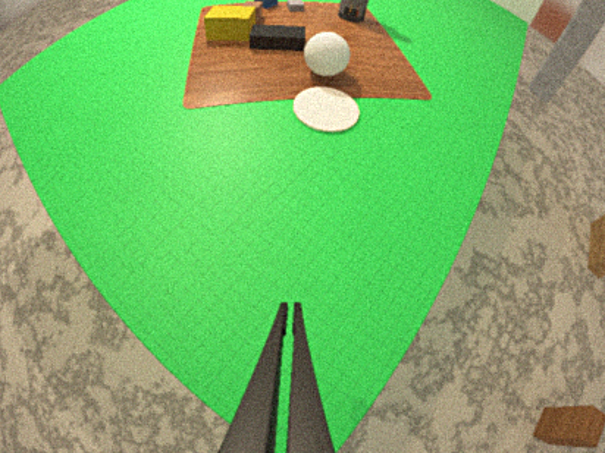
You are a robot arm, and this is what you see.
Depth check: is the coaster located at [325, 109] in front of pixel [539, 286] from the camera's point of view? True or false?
true
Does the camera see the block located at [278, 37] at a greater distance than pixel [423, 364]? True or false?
false
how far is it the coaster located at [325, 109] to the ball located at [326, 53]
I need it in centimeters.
8.8 centimeters
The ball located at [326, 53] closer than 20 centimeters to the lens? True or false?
false
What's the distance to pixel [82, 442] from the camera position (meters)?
0.617 meters
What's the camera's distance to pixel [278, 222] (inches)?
13.0 inches
